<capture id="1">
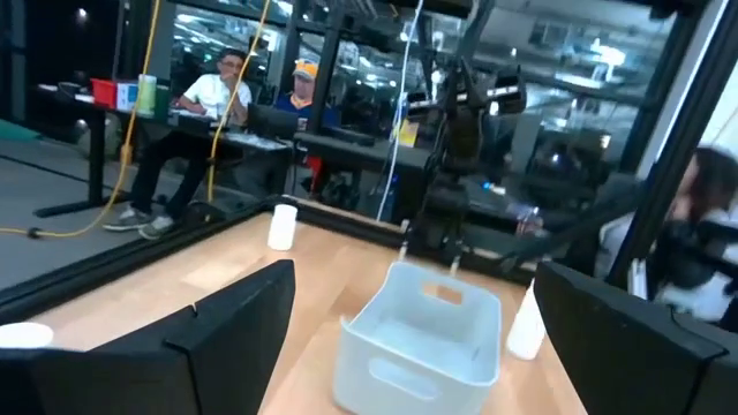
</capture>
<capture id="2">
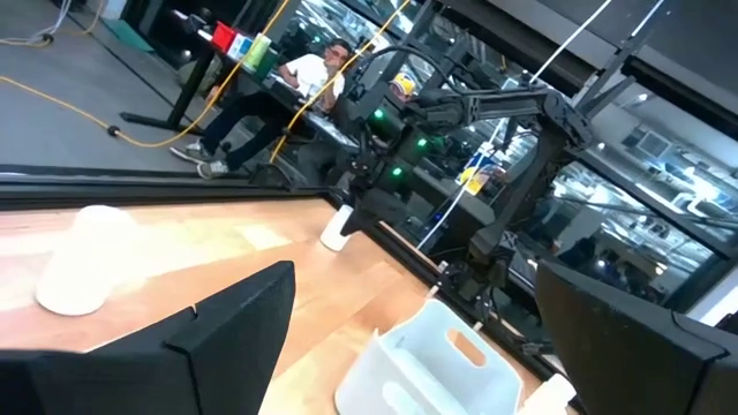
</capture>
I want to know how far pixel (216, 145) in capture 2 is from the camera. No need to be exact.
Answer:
about 2.8 m
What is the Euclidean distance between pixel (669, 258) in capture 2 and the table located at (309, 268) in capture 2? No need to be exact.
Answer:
about 3.7 m
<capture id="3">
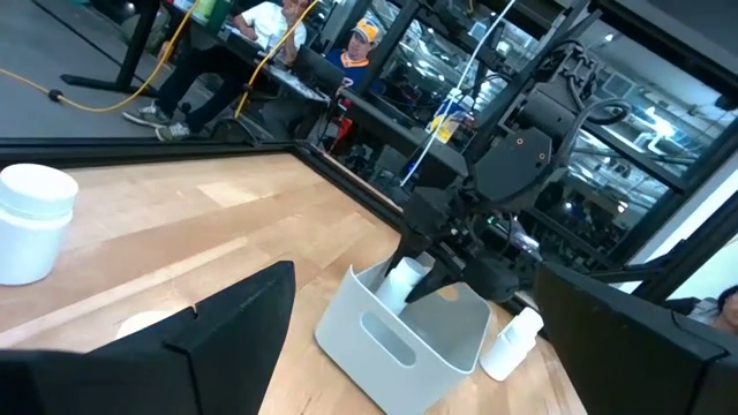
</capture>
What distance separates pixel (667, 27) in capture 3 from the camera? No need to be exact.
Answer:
about 2.7 m
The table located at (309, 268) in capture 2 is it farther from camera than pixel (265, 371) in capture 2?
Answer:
yes
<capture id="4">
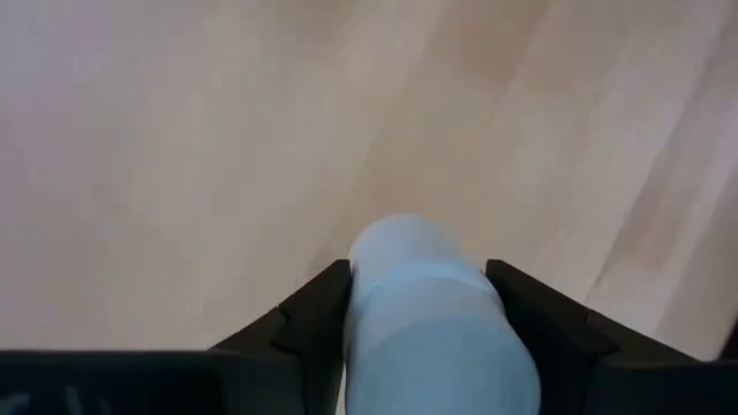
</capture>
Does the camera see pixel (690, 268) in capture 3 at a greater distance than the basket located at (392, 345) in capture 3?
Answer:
yes
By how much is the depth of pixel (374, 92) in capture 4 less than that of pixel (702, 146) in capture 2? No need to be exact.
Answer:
2.8 m
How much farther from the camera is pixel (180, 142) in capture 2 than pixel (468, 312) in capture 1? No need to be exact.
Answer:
2.3 m
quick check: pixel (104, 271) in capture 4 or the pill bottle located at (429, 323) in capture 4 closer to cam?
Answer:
the pill bottle located at (429, 323) in capture 4
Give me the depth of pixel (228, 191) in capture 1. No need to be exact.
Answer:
about 2.6 m
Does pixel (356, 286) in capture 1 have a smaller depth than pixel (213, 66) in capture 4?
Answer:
no
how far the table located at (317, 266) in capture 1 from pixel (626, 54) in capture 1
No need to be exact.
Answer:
about 3.8 m
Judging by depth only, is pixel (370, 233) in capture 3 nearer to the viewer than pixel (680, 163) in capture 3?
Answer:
yes
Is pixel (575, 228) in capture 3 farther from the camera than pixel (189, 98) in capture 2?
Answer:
yes
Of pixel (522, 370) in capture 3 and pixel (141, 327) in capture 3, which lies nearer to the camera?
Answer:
pixel (141, 327) in capture 3
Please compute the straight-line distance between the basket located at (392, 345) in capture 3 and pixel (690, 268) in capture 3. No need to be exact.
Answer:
about 0.6 m
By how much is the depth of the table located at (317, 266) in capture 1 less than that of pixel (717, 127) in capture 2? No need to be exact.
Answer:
2.2 m
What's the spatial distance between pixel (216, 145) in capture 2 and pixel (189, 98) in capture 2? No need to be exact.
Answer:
about 0.5 m
